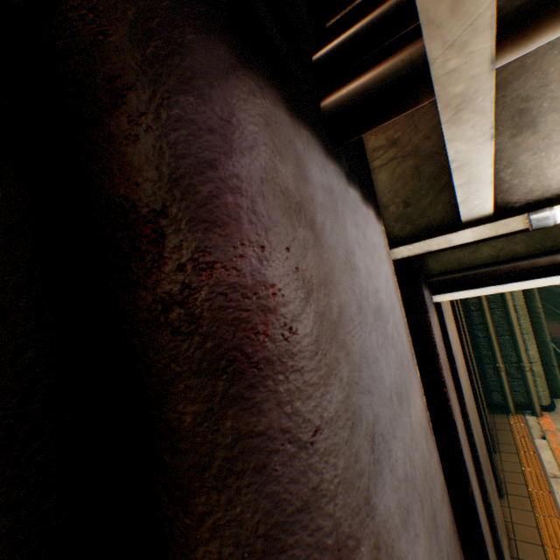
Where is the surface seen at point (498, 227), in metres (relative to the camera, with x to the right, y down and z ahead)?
(1.15, -0.28, 1.47)

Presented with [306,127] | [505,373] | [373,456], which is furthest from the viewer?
[505,373]

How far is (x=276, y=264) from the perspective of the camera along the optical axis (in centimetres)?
70

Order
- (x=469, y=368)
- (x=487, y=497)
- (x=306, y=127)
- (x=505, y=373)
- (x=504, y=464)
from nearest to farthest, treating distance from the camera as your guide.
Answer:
(x=306, y=127) < (x=487, y=497) < (x=469, y=368) < (x=504, y=464) < (x=505, y=373)

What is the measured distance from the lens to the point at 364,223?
134 centimetres

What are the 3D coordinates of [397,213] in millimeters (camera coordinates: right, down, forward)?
(786, -441, 1871)

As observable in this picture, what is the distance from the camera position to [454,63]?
0.72m

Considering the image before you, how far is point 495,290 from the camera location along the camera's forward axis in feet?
8.59

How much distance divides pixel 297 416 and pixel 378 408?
452 millimetres

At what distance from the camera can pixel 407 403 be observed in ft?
4.24

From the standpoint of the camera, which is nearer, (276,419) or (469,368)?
(276,419)

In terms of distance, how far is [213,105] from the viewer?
2.28 feet

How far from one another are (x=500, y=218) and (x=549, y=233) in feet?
4.86

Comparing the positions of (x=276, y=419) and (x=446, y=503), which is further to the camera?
(x=446, y=503)

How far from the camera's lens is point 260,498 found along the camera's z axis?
617 mm

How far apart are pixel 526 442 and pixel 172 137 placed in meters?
9.37

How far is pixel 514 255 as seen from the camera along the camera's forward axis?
2.64 metres

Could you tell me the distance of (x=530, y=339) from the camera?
306 inches

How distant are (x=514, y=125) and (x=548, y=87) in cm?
20

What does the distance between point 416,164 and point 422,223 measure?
375 millimetres

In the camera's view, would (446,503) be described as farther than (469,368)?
No

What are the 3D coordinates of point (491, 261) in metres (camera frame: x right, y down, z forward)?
(2.07, -0.18, 2.74)

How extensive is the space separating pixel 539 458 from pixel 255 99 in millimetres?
8807
